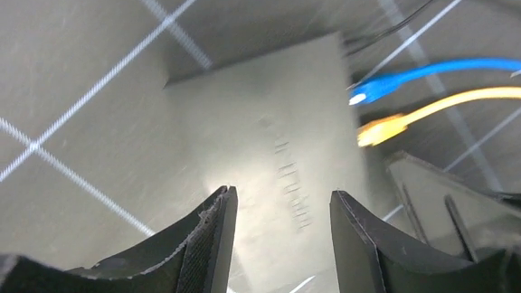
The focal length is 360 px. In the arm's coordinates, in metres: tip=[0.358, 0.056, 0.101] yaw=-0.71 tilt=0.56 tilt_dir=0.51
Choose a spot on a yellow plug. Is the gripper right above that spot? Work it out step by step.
Yellow plug: pixel (383, 129)
Where the gripper would land: (259, 148)
Offset right in the image: about 0.083 m
Offset up in the image: about 0.004 m
Image right, in the arm's axes = (cos(yaw), sin(yaw)) = (cos(-0.71), sin(-0.71)) = (0.758, -0.652)
Image up, in the arm's axes = (-sin(yaw), cos(yaw)) = (0.652, 0.758)
Move = offset right * image right + offset up * image up = 0.083 * (0.758, -0.652) + 0.004 * (0.652, 0.758) = (0.066, -0.051) m
Target = tip + move = (0.358, 0.056) + (0.066, -0.051) = (0.424, 0.005) m
Length of the move = sqrt(0.066^2 + (-0.051)^2) = 0.083 m
Lined up (within 0.02 m)? 0.083 >= 0.02, so no
